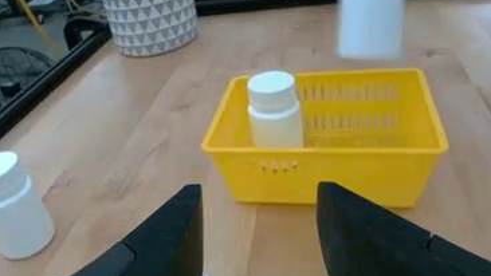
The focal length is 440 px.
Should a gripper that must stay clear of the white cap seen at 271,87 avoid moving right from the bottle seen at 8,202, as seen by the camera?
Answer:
yes
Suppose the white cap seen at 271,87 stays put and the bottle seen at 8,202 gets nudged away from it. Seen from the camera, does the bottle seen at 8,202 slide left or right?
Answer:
left
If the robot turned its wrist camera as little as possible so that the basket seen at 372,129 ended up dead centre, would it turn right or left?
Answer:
right
